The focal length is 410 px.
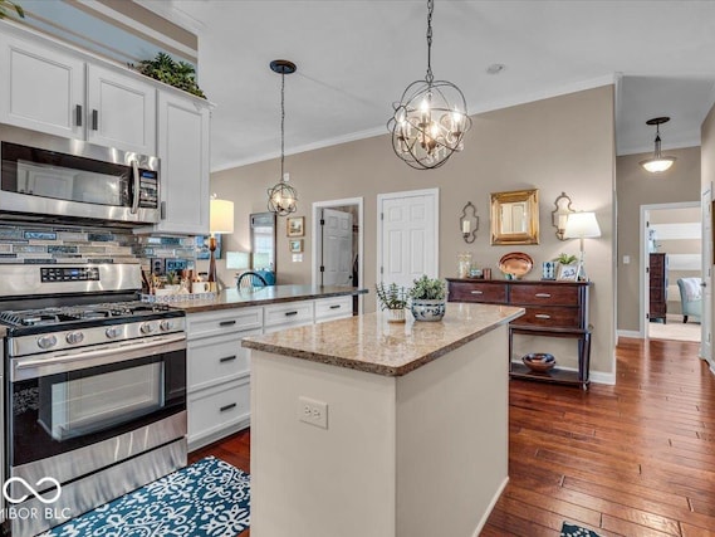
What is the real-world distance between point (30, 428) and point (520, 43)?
408 centimetres

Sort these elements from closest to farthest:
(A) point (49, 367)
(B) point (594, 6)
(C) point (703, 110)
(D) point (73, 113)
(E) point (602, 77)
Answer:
(A) point (49, 367), (D) point (73, 113), (B) point (594, 6), (E) point (602, 77), (C) point (703, 110)

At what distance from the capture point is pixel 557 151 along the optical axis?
163 inches

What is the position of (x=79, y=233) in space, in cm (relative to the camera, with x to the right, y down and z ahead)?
(-172, -22, 259)

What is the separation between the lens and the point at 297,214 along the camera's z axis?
6477mm

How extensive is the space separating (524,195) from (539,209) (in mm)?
217

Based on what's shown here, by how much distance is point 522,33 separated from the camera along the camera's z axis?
10.5 ft

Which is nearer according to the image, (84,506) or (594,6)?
(84,506)

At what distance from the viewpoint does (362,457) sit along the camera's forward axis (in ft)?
4.13

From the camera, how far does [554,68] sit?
3.74 metres

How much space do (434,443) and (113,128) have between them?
8.33 feet

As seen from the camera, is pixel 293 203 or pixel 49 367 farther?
pixel 293 203

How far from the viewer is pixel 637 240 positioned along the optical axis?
613 centimetres

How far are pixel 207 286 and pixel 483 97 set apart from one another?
11.4 ft

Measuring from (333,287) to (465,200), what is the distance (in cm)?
193

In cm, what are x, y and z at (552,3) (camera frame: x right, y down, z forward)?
(137, -186, 279)

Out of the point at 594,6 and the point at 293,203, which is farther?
the point at 293,203

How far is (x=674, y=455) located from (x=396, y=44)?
3.60 meters

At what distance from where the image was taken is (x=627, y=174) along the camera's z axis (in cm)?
619

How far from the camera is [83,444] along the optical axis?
6.58ft

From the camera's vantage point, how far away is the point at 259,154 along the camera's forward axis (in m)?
6.87

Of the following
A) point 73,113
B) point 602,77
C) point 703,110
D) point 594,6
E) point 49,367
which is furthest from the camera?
point 703,110

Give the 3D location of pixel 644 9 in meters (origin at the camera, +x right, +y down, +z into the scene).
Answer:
(2.05, -1.85, 2.82)
